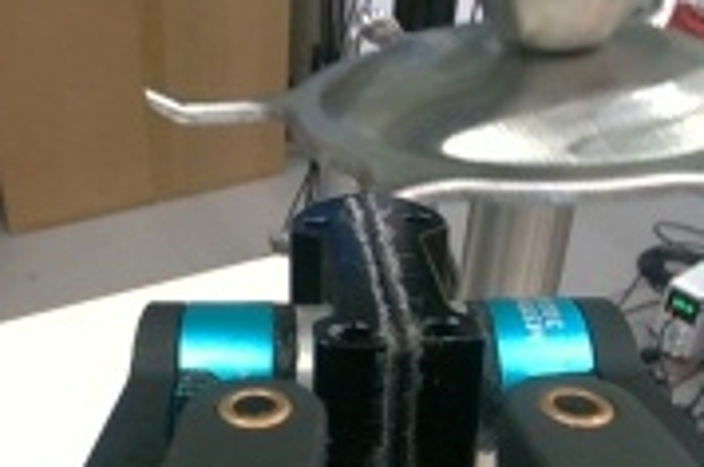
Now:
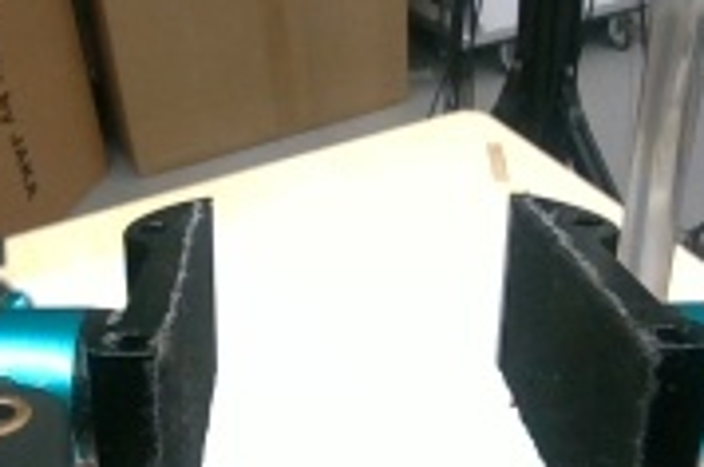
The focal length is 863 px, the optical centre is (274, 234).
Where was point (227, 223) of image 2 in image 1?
[57, 369]
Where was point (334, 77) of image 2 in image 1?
[212, 146]
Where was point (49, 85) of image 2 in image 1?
out of view
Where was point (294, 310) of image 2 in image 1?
out of view
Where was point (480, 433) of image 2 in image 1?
out of view
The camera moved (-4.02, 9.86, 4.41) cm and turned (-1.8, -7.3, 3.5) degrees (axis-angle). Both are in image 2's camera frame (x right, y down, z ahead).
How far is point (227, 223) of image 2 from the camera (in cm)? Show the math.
Same point in image 1: (57, 369)
Lens distortion: small
Without the rotation = (57, 369) rotated by (1.8, 7.3, -3.5) degrees = (179, 348)
Disparity in y = 348 − 223 = 125 px
Pixels from centre = 348 − 234 = 114 px
Depth = (focal length × move down − pixels from centre × move ahead) ÷ disparity = (863 × 9.86 − 114 × 4.41) ÷ 125 = (8509.18 − 502.74) ÷ 125 = 8006.44 ÷ 125 = 64.1 cm
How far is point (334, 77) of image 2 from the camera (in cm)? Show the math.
Same point in image 1: (212, 146)
Lens distortion: small
Without the rotation = (212, 146) rotated by (1.8, 7.3, -3.5) degrees = (316, 119)
Disparity in y = 119 − 77 = 42 px
Pixels from centre = 119 − 234 = -115 px
Depth = (focal length × move down − pixels from centre × move ahead) ÷ disparity = (863 × 9.86 − (-115) × 4.41) ÷ 42 = (8509.18 − (-507.15)) ÷ 42 = 9016.33 ÷ 42 = 214.7 cm
